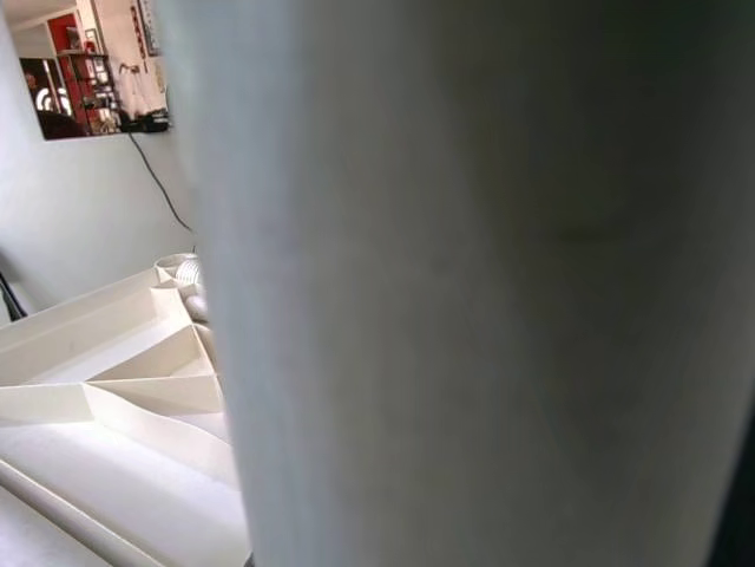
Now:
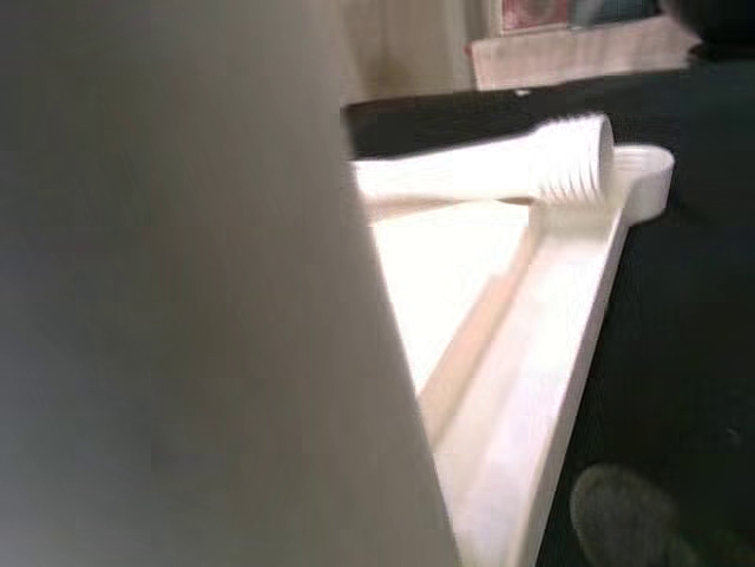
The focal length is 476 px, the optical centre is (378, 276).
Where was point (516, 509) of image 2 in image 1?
out of view
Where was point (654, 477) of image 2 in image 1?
out of view
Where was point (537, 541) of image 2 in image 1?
out of view
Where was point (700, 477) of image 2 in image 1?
out of view
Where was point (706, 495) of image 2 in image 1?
out of view
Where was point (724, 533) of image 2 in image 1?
out of view
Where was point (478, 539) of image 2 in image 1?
out of view
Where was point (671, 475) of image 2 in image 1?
out of view
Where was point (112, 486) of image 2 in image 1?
out of view
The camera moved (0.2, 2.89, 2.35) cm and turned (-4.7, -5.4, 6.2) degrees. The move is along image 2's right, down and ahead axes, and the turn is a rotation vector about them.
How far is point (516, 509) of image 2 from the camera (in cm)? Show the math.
In image 1: out of view, so can't triangulate
Depth by eye ≈ 10.9 cm
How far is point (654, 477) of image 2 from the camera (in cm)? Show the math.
In image 1: out of view, so can't triangulate
Depth by eye ≈ 11.2 cm
